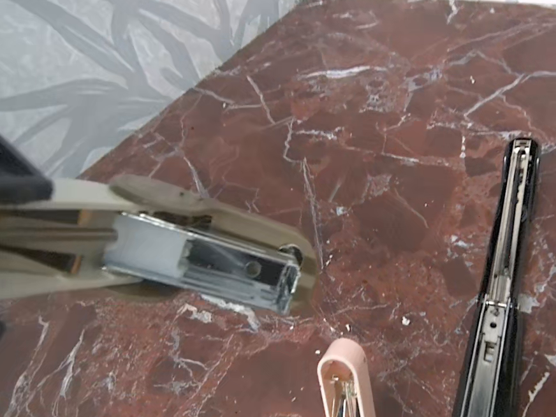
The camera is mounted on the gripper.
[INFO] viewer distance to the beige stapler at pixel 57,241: 11.5cm
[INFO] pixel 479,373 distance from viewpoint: 22.0cm
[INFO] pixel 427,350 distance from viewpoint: 27.0cm
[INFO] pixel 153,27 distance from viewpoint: 68.9cm
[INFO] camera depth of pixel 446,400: 24.5cm
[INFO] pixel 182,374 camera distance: 34.9cm
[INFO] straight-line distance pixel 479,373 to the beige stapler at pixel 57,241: 20.5cm
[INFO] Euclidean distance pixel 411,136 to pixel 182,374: 27.3cm
